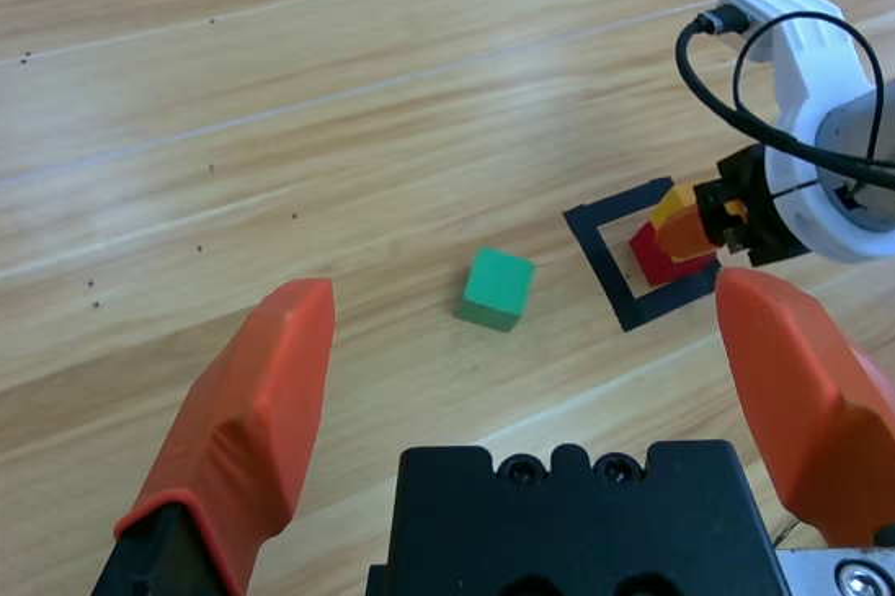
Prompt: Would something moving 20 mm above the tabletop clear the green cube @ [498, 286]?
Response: no

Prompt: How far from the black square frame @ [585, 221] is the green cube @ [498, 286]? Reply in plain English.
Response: distance from the green cube @ [498, 286] to the black square frame @ [585, 221] is roughly 114 mm

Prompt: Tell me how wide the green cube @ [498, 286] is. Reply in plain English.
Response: Measured across, the green cube @ [498, 286] comes to 39 mm.

